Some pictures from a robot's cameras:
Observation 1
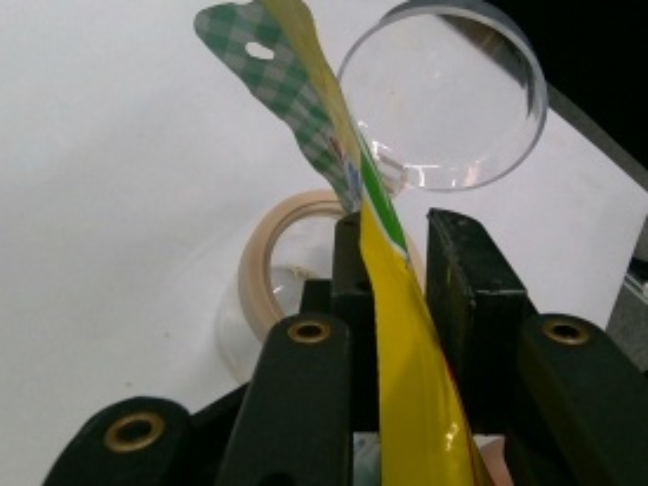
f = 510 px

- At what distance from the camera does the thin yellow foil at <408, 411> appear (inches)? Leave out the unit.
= 3.0
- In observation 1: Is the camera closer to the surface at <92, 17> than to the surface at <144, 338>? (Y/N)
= N
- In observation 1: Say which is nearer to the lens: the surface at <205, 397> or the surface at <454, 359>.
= surface at <454, 359>
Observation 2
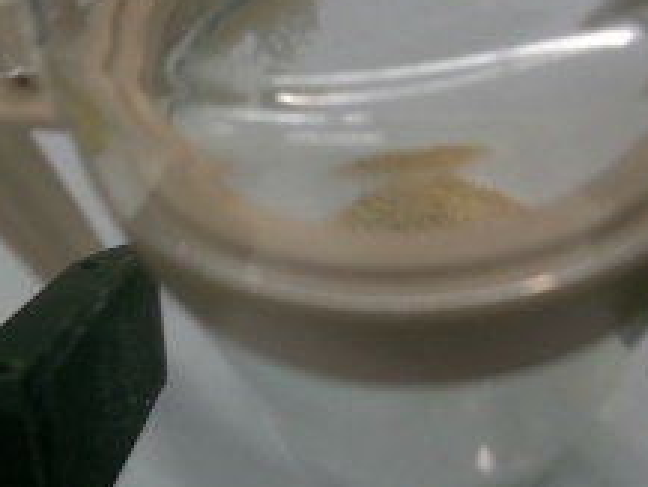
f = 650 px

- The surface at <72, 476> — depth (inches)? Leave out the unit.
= 2.9
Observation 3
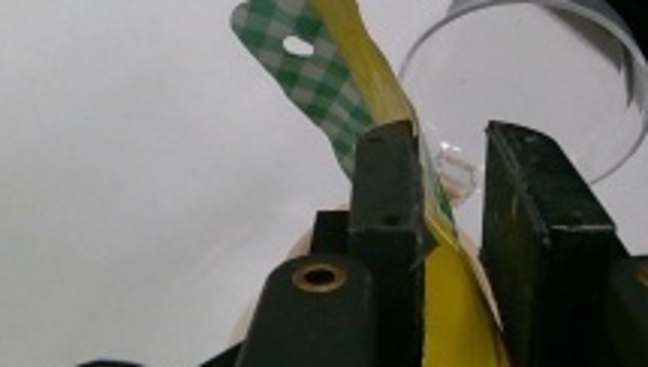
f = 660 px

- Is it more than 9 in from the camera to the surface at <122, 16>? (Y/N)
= Y
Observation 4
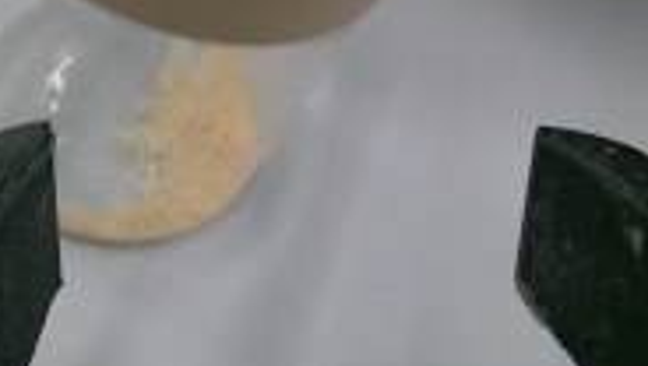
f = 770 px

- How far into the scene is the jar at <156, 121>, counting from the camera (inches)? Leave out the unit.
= 7.8
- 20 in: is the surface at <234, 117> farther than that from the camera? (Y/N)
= N
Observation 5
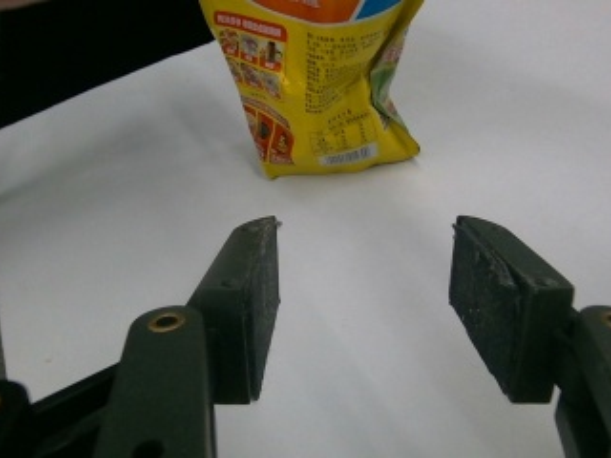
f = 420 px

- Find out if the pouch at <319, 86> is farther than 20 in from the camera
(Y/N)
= N
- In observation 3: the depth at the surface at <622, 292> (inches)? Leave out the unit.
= 2.7
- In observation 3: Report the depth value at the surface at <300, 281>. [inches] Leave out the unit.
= 3.0
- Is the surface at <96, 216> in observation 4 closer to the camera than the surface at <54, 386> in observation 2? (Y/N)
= N
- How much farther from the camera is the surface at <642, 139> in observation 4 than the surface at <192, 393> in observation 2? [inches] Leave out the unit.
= 5.0
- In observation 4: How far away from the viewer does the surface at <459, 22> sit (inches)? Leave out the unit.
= 10.7
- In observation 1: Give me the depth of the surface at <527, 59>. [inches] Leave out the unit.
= 6.9
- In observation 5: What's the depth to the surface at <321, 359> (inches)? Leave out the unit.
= 7.2
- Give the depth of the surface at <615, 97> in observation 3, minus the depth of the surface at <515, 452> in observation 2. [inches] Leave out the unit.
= 2.5
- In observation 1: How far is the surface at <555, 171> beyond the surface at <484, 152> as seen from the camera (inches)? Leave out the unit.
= 8.1
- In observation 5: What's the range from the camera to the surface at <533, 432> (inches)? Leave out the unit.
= 5.8
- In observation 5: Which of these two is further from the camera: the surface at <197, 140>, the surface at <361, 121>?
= surface at <197, 140>
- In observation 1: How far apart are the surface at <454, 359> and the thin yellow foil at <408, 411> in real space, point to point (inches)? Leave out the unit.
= 0.6
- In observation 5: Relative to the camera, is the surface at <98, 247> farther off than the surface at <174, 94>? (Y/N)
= N
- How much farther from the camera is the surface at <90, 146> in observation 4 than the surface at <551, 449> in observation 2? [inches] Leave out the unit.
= 2.2
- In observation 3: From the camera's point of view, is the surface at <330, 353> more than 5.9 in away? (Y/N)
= N
